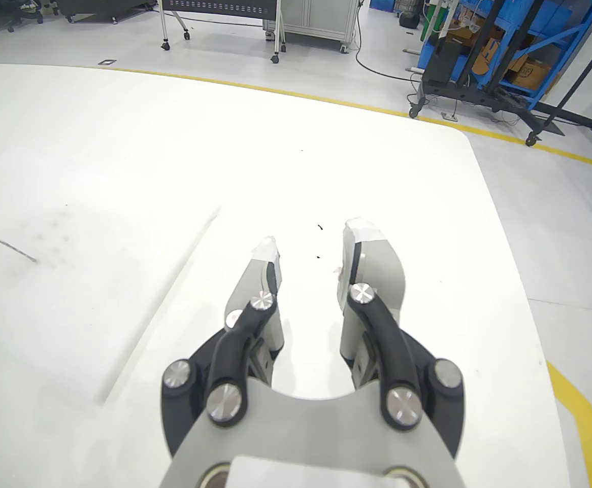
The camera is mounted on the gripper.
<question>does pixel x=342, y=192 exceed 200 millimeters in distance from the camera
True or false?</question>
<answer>True.</answer>
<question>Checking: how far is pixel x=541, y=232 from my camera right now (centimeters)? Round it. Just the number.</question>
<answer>119</answer>
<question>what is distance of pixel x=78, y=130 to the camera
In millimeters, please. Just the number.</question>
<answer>332</answer>
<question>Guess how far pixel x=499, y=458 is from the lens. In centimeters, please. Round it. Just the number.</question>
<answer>16</answer>
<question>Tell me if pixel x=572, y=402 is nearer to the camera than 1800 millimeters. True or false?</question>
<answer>True.</answer>
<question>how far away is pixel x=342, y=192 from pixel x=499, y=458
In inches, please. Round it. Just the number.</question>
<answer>11</answer>
